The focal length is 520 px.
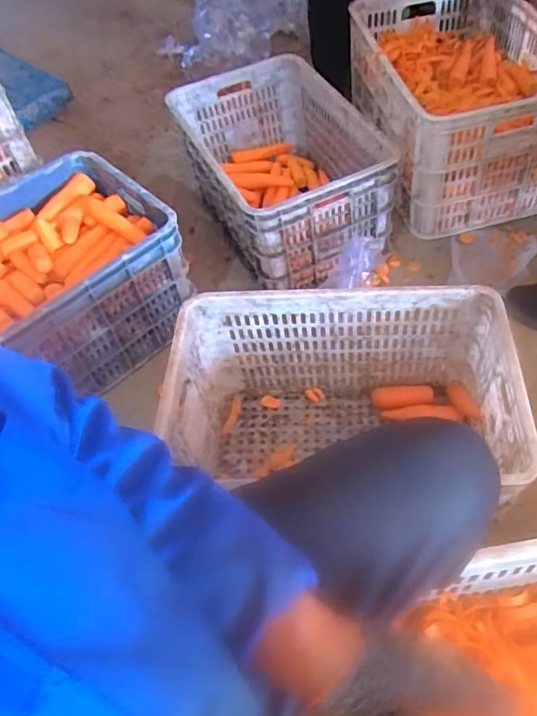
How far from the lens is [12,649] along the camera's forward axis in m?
0.20

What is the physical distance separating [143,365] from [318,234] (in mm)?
479

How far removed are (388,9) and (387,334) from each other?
1052 millimetres

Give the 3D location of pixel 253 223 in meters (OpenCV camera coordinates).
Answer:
(-0.022, -0.264, 1.081)

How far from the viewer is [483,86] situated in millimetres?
1327

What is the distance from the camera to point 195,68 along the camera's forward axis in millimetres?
1898

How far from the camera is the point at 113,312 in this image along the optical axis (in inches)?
42.51

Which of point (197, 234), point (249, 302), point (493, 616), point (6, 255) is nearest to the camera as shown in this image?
point (493, 616)

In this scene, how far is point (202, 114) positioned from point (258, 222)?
0.52 metres

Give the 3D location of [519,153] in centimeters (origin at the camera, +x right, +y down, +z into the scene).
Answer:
(57.8, -46.5, 116.8)

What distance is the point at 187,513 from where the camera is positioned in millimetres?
363

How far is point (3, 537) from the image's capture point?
9.10 inches

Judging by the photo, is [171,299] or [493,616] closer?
[493,616]

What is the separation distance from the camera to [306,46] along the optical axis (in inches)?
71.46

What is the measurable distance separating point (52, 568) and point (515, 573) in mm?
543

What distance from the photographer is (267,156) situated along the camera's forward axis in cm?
150.1

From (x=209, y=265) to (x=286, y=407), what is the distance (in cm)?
50.9

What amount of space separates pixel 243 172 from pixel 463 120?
588 mm

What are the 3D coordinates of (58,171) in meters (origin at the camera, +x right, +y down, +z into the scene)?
(-0.438, -0.393, 1.223)

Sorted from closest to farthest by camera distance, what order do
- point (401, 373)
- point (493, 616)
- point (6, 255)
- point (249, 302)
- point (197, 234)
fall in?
1. point (493, 616)
2. point (249, 302)
3. point (401, 373)
4. point (6, 255)
5. point (197, 234)

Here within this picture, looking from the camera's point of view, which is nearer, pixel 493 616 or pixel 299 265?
pixel 493 616

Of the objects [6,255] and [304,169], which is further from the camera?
[304,169]

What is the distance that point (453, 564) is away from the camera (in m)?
0.43
